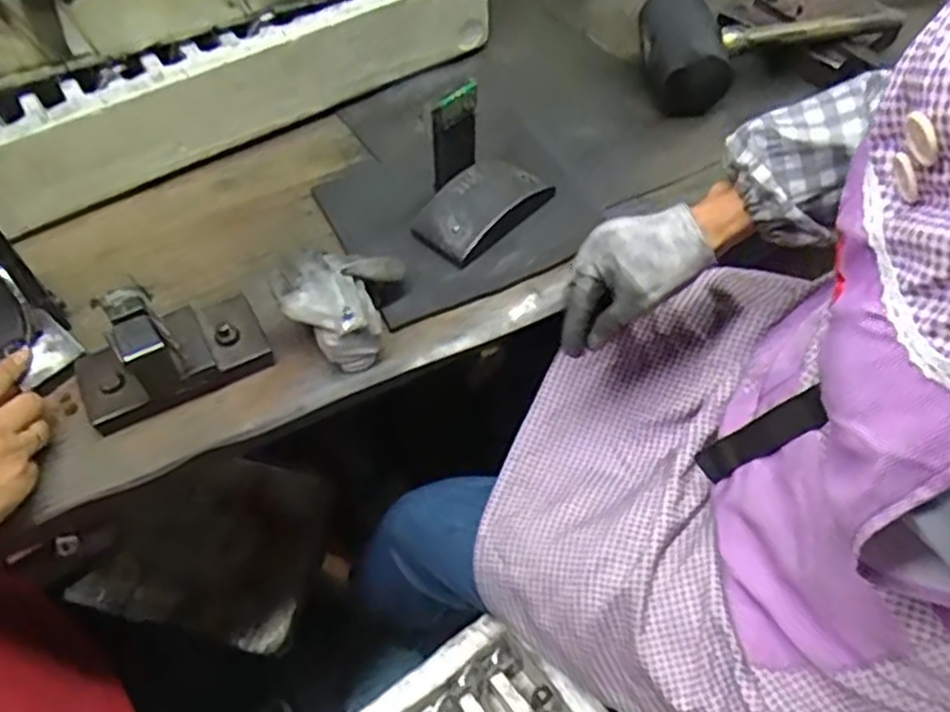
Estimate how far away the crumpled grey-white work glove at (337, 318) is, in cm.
56.1
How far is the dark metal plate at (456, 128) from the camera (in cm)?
60.6
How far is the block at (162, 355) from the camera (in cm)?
53.3
